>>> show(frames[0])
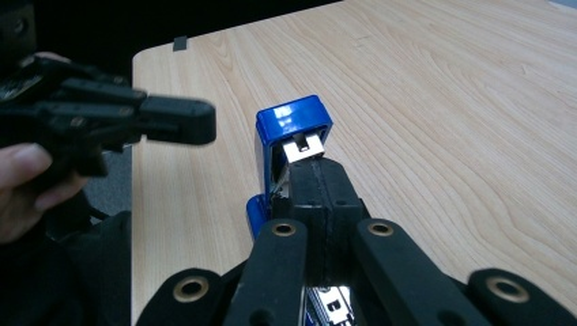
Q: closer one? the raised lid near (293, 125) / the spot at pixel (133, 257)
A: the raised lid near (293, 125)
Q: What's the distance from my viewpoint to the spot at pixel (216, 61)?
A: 16.0 in
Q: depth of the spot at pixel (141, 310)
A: 7.3 in
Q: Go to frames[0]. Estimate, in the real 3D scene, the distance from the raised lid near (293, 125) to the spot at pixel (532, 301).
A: 3.0 in
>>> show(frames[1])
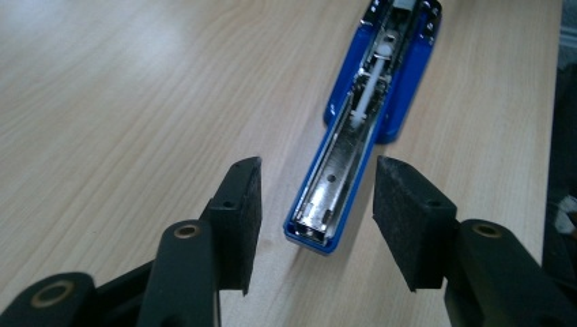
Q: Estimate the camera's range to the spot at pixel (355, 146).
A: 5.9 in
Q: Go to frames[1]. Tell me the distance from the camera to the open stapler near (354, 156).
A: 5.8 in
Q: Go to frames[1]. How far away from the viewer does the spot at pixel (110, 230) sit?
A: 6.9 in
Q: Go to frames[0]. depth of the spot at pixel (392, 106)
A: 11.7 in
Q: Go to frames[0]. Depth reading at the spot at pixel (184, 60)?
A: 16.5 in
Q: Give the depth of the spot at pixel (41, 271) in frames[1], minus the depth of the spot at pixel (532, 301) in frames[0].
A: 4.6 in
